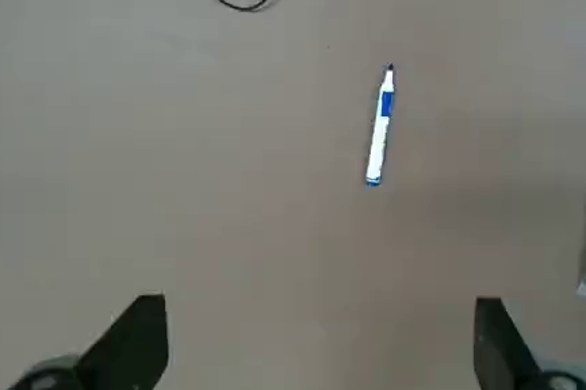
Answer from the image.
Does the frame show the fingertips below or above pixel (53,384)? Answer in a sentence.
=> The fingertips appear above pixel (53,384) in the frame.
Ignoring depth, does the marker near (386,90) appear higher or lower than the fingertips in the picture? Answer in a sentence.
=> In the picture, the marker near (386,90) appears higher than the fingertips.
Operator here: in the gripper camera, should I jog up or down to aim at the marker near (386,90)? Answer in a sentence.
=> To point right at the marker near (386,90), the image-frame shift for the gripper is up.
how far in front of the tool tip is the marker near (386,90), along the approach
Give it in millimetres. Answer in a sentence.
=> Only counting the approach direction, the marker near (386,90) is forward of the fingertip plane by 445 mm.
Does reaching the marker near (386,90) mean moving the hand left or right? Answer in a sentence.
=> To bring the tool in line with the marker near (386,90), nudge it right.
